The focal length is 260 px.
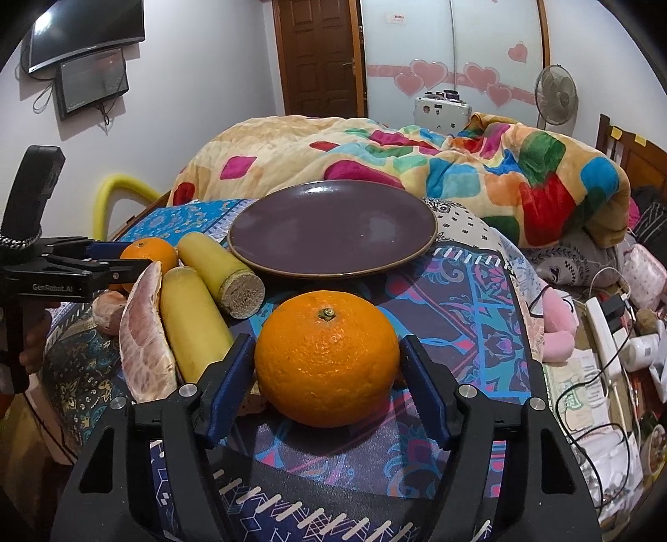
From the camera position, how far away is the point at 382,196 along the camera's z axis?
0.920 feet

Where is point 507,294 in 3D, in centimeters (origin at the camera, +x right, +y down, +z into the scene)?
(14.0, 1.4, 16.2)

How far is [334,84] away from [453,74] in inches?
48.47

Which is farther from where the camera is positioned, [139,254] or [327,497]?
[139,254]

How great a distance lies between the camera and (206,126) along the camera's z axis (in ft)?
4.90

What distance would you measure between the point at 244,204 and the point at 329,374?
0.30m

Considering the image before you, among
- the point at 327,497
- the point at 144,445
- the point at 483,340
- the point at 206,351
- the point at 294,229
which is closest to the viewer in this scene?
the point at 144,445

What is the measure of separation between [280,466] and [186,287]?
0.12 metres

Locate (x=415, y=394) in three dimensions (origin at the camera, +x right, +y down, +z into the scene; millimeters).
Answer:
(34, 45, 87)

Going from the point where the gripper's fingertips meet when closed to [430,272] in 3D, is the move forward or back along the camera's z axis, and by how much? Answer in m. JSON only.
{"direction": "forward", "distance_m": 0.062}

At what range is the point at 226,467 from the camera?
0.09 metres

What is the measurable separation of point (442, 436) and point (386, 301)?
4.75 inches

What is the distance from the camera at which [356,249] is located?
21.7cm

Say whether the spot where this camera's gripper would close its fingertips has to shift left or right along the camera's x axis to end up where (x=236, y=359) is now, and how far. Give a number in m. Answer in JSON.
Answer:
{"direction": "left", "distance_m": 0.036}

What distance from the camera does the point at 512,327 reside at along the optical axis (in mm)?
141

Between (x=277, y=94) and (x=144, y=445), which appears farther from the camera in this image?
(x=277, y=94)

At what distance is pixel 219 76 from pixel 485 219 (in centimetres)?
210.8

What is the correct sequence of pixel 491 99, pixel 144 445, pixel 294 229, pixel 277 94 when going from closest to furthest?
pixel 144 445
pixel 294 229
pixel 491 99
pixel 277 94

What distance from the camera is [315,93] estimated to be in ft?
7.12

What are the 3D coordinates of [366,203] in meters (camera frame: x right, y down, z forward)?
(0.046, -0.082, 0.279)

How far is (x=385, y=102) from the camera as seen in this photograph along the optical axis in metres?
1.61

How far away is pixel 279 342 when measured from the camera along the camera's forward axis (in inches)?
3.83

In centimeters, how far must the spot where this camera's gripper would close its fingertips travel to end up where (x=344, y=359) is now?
4.1

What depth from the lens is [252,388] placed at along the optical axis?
10.5cm

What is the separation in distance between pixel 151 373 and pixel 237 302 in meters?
0.08

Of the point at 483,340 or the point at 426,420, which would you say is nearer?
the point at 426,420

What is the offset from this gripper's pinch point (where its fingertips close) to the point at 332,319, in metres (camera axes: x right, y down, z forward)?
(0.001, -0.020, -0.028)
